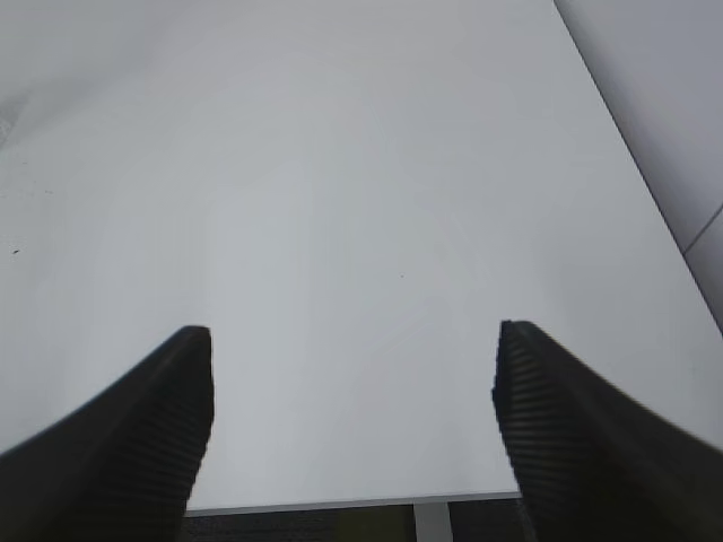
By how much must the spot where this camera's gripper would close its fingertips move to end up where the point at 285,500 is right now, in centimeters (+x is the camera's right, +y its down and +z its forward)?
(-4.4, 12.0, 20.2)

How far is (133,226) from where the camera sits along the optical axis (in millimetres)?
432

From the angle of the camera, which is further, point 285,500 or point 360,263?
point 360,263

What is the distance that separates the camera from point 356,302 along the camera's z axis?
15.85 inches

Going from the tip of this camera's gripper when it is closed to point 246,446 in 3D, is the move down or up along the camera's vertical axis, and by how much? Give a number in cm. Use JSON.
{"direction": "down", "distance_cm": 9.4}

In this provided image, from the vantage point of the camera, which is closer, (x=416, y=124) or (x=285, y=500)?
(x=285, y=500)

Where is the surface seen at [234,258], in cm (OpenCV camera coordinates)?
(-9.8, 0.6, 42.0)

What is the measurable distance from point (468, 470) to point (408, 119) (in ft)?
1.04

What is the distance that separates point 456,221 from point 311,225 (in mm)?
118

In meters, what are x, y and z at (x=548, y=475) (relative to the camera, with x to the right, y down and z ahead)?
(0.032, 0.039, 0.096)

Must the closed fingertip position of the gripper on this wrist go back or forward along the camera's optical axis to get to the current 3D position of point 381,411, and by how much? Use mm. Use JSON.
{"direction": "forward", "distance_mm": 235}

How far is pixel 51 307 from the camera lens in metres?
0.39

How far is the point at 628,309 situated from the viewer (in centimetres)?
41.0

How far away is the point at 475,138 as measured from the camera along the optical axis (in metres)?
0.51

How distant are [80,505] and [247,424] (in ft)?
0.97

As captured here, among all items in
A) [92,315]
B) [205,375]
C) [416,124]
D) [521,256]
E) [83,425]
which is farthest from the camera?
[416,124]

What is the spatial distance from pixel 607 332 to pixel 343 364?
0.621ft

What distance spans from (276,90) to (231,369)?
0.29m

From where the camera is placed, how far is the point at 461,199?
1.529ft

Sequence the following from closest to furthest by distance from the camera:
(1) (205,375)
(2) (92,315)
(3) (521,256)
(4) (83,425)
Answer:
1. (4) (83,425)
2. (1) (205,375)
3. (2) (92,315)
4. (3) (521,256)

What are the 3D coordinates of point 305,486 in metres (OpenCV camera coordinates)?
(-0.034, 0.139, 0.328)

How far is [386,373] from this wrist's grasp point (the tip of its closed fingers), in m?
0.26

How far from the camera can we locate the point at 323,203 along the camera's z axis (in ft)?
1.50

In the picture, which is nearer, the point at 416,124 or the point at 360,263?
the point at 360,263

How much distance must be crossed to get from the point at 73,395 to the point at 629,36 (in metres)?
0.56

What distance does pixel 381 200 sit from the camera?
461 millimetres

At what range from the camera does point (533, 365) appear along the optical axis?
99 mm
